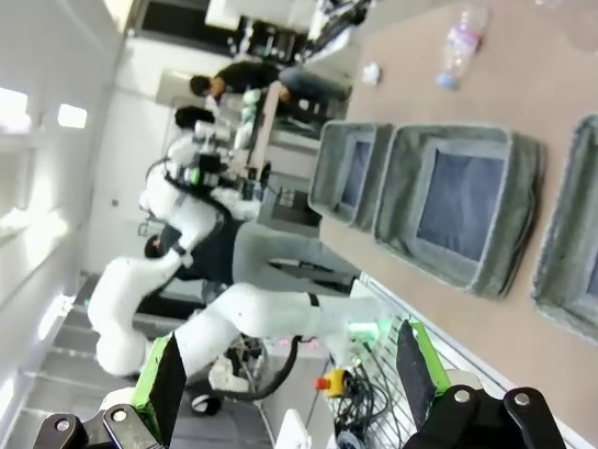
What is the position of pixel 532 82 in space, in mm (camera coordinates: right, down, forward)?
(343, -207, 494)

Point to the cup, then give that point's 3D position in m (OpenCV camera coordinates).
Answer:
(586, 22), at (0.393, -0.273, 0.392)

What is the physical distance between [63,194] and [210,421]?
3.277m

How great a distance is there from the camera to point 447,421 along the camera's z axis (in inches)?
3.35

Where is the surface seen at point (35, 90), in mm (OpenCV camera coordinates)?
(-2291, -1197, 2860)

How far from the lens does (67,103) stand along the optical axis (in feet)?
12.836

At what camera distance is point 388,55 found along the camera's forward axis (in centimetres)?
93.0

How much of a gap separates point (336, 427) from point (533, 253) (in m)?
0.831

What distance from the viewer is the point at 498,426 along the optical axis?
3.36 inches

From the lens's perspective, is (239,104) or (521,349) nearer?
(521,349)

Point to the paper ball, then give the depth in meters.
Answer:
(372,71), 0.953 meters

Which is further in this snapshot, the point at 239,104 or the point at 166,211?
the point at 239,104

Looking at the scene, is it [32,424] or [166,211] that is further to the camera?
[32,424]

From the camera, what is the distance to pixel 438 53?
72.9 cm

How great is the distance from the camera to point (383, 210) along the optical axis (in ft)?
2.350

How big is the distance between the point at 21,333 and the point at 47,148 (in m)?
1.911

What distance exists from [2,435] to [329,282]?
2980mm

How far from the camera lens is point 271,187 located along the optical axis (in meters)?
2.414

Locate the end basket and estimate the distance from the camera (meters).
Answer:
(575,171), 0.362 meters

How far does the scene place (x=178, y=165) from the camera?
86.6 centimetres
